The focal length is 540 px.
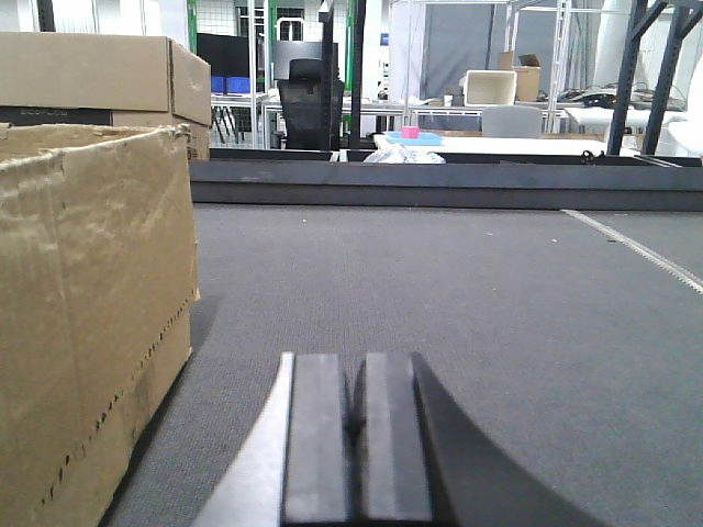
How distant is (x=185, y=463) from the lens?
0.32 meters

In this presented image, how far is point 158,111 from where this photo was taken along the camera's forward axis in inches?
44.56

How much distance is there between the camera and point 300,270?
68.8 centimetres

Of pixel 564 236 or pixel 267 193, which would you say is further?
pixel 267 193

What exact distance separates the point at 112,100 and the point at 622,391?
35.67 inches

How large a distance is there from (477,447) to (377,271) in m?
0.61

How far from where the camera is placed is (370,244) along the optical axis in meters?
0.80

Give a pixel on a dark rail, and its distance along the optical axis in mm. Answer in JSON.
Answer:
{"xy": [438, 182], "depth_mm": 1031}

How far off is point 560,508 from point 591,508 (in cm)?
34.8

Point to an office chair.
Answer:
(305, 104)

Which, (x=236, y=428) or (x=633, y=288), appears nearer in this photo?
(x=236, y=428)

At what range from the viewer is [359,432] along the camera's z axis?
9.0cm

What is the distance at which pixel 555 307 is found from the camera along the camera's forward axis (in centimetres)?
58.8

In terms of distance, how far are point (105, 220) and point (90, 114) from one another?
3.606 feet

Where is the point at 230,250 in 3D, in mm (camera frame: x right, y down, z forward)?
(-173, 5, 767)

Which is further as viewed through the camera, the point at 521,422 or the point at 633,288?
the point at 633,288

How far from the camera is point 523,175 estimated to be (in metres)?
1.10

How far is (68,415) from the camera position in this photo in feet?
0.82

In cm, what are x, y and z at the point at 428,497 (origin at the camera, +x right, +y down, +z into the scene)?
(1.0, 3.4, 7.5)
